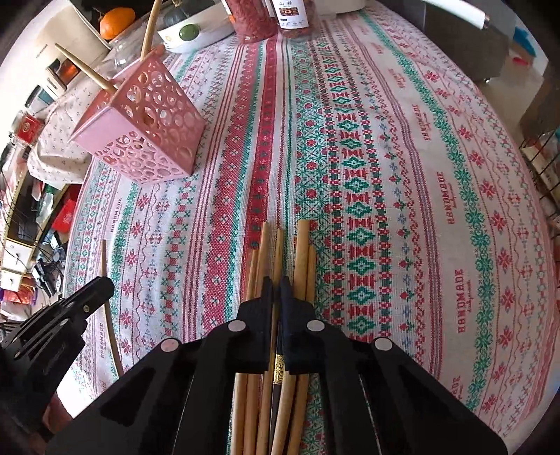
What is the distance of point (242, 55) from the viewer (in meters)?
0.224

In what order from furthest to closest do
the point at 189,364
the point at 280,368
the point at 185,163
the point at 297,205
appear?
1. the point at 185,163
2. the point at 297,205
3. the point at 280,368
4. the point at 189,364

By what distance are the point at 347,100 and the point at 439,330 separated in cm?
19.4

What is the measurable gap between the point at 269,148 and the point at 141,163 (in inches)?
4.36

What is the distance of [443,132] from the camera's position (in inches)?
5.05

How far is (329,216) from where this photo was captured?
0.446ft

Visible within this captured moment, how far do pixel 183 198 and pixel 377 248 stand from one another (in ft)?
0.507

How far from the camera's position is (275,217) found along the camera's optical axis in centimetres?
14.4

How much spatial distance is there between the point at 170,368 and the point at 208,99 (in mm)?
253

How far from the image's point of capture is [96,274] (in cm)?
18.0

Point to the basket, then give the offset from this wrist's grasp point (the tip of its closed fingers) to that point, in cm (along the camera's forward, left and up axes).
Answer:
(147,122), offset (-1.1, 9.2, 11.3)

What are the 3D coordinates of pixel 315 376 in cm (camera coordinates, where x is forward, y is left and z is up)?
(10.6, -2.3, -8.6)

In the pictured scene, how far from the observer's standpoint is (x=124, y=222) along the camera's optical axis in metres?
0.185

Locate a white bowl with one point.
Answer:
[196, 33]

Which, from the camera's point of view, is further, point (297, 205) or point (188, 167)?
point (188, 167)

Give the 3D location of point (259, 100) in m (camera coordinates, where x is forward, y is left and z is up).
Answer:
(0.185, 0.017, 0.129)

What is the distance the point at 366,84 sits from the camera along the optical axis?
16.1 cm

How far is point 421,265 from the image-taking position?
0.110m

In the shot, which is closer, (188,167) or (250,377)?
(250,377)
